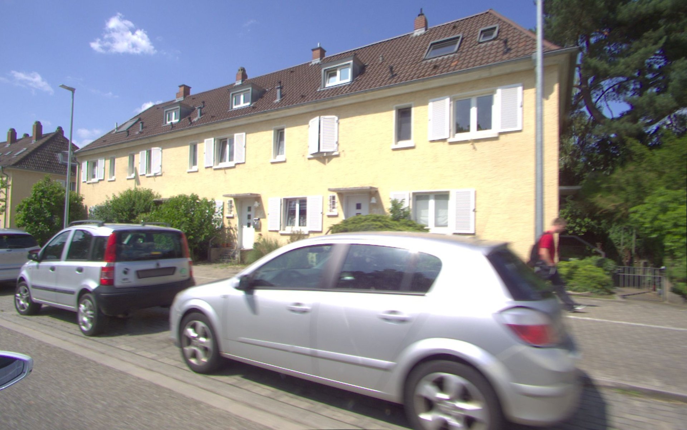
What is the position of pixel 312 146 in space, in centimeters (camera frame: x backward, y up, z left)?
(-1388, 284, 122)

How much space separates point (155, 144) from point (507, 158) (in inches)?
706

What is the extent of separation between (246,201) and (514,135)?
36.7 feet

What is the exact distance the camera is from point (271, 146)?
15136 millimetres

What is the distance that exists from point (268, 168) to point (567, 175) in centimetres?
1791

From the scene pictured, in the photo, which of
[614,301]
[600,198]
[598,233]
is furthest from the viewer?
[598,233]

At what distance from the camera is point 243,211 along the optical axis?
52.7ft

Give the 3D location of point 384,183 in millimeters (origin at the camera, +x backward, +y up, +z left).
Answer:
(-12357, 1291, -1429)

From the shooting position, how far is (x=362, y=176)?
12.8 m

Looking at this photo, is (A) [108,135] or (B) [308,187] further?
(A) [108,135]

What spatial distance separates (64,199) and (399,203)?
2013cm

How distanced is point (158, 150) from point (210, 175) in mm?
4470

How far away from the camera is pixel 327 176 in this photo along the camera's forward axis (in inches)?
535

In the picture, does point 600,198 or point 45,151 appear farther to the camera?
point 45,151

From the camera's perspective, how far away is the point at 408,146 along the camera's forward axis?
11883 mm

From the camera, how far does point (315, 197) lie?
1378 cm

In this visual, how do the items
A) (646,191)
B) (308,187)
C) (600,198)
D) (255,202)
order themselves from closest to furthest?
(646,191) → (600,198) → (308,187) → (255,202)

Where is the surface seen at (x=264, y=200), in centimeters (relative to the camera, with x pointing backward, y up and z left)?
(-1522, 88, 345)

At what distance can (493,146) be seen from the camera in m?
10.6

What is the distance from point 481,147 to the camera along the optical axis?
1078 centimetres

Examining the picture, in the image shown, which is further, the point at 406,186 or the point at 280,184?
the point at 280,184

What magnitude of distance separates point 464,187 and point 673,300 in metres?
5.56

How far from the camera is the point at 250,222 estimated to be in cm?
1612
